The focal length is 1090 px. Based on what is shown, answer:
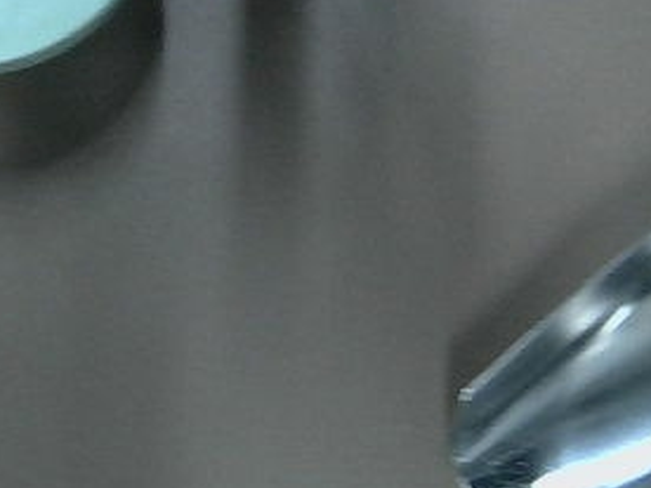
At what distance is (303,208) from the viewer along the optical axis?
398mm

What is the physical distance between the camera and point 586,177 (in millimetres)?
407

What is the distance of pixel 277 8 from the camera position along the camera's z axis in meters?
0.409

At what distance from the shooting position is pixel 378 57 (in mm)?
409

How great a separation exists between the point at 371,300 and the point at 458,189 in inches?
2.00

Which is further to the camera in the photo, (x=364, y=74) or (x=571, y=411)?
(x=364, y=74)

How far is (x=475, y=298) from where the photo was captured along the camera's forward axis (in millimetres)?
398

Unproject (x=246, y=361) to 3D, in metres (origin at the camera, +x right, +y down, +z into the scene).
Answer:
(-0.028, 0.042, 0.388)

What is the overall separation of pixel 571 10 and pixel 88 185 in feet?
0.611

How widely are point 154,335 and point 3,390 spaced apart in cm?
5.8

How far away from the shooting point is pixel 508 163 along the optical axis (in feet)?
1.333

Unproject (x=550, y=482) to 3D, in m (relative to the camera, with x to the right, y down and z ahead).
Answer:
(0.075, 0.081, 0.377)

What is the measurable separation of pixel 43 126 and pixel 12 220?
3.7cm

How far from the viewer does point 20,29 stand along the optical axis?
1.275 ft

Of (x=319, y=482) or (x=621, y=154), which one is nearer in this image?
(x=319, y=482)

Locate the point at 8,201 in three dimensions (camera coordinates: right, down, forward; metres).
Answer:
(-0.116, -0.016, 0.390)

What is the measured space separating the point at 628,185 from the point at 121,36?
0.625ft

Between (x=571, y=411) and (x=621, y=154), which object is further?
(x=621, y=154)

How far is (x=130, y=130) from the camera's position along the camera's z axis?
1.305 ft

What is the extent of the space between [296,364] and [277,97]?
0.098m

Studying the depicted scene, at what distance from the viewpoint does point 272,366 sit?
1.275 ft
